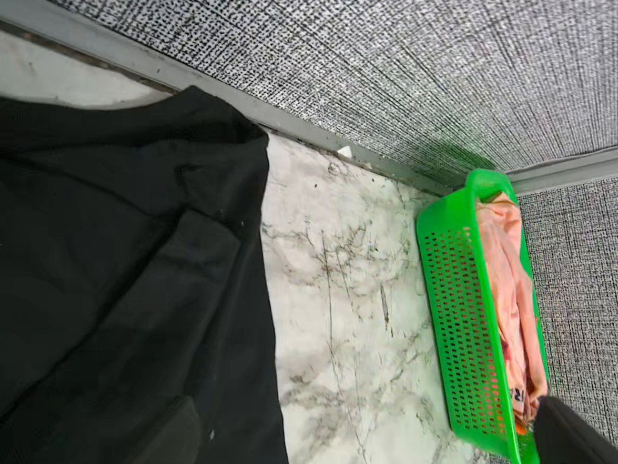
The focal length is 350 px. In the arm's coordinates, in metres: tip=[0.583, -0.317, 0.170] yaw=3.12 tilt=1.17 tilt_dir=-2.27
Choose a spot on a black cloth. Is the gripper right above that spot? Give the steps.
Black cloth: pixel (58, 290)
Where the gripper would land: (124, 382)
Gap right in the image ≈ -0.034 m
Gap up in the image ≈ 0.037 m
Image right, in the arm's axes = (cos(yaw), sin(yaw)) = (cos(3.12), sin(3.12)) = (-1.000, 0.022)
Image up, in the arm's axes = (-sin(yaw), cos(yaw)) = (-0.022, -1.000)
Move = gap right * image right + gap up * image up = -0.034 * (-1.000, 0.022) + 0.037 * (-0.022, -1.000) = (0.033, -0.038) m
Target = tip + move = (0.583, -0.317) + (0.033, -0.038) = (0.616, -0.355) m
Distance to move = sqrt(0.033^2 + (-0.038)^2) = 0.050 m
Lined up (within 0.02 m)? 0.050 >= 0.02, so no
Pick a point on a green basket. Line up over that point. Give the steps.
Green basket: pixel (464, 321)
Where the gripper would land: (124, 382)
Gap right in the image ≈ 0.358 m
Gap up in the image ≈ 0.039 m
Image right, in the arm's axes = (cos(yaw), sin(yaw)) = (cos(3.12), sin(3.12)) = (-1.000, 0.022)
Image up, in the arm's axes = (-sin(yaw), cos(yaw)) = (-0.022, -1.000)
Move = gap right * image right + gap up * image up = 0.358 * (-1.000, 0.022) + 0.039 * (-0.022, -1.000) = (-0.359, -0.031) m
Target = tip + move = (0.583, -0.317) + (-0.359, -0.031) = (0.224, -0.348) m
Distance to move = sqrt((-0.359)^2 + (-0.031)^2) = 0.360 m
Lined up to begin with (within 0.02 m)? 0.360 >= 0.02, so no
